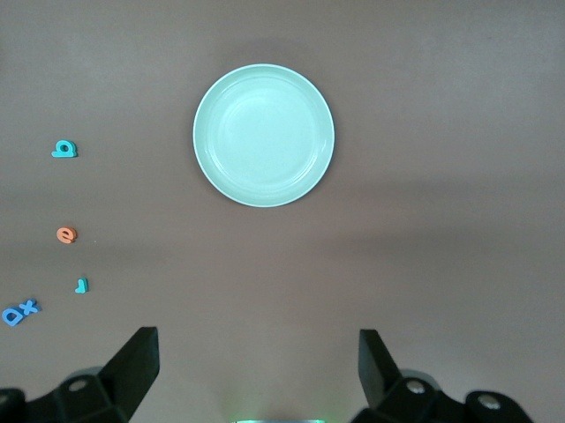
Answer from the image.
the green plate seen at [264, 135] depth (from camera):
50cm
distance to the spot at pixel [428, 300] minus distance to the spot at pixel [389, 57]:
11cm
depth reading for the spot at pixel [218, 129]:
49cm
